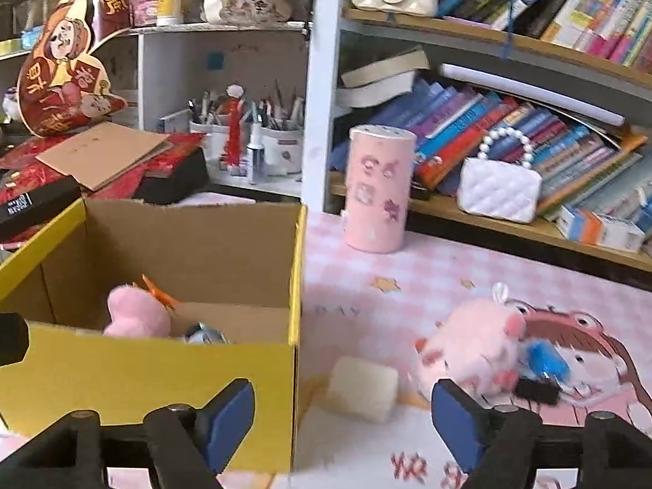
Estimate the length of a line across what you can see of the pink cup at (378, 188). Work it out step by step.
Real size ≈ 8.2 cm
Opposite edges: (347, 185), (409, 192)
Apparent size = √((409 - 347)² + (192 - 185)²) = 62 px
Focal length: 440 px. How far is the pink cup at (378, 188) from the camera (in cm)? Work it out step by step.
Distance from the camera = focal length · real size / apparent size = 440 · 8.2 / 62 = 58.2 cm
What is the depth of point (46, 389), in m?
0.241
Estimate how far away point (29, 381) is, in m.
0.238
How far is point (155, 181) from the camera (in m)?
0.656
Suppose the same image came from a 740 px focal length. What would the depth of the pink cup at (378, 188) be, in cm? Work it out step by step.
Distance from the camera = focal length · real size / apparent size = 740 · 8.2 / 62 = 97.9 cm
